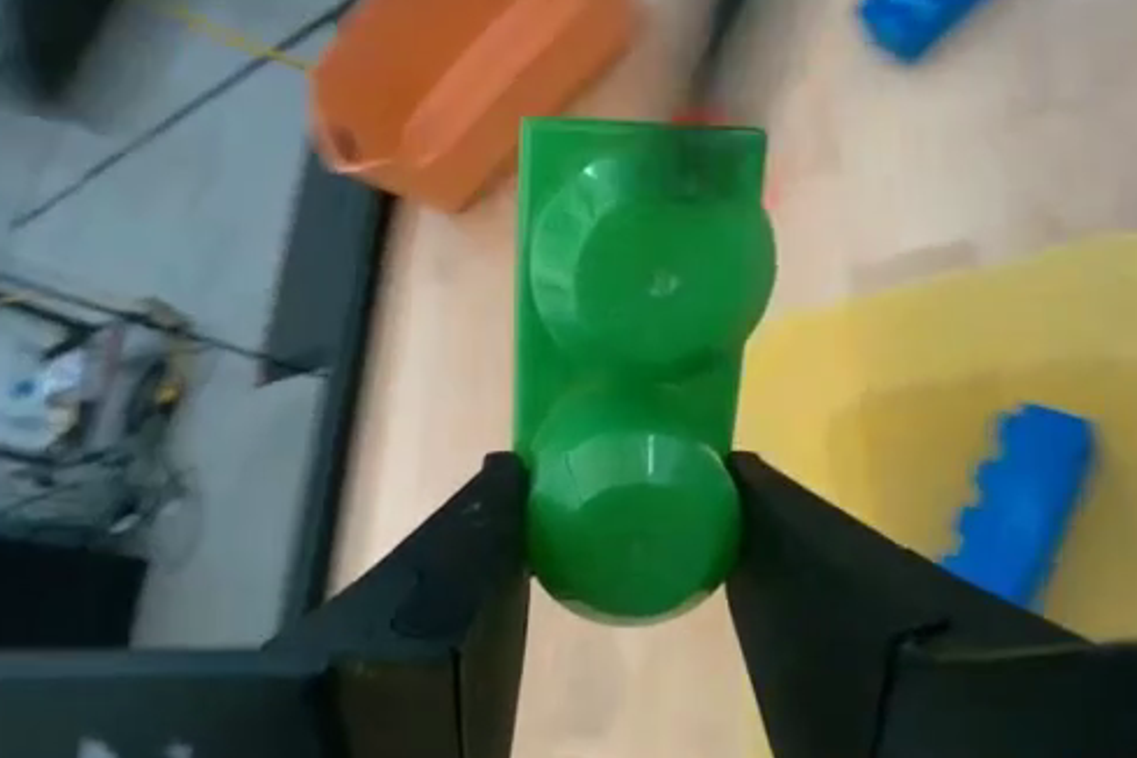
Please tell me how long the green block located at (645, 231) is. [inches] 2.3 in
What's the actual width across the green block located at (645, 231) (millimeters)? 29 mm
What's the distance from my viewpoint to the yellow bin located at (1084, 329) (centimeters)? 22.9 cm
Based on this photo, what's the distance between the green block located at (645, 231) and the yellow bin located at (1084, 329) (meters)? 0.210 m
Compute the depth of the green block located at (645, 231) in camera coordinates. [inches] 3.3 in
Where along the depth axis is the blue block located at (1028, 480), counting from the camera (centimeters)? 21.4 cm
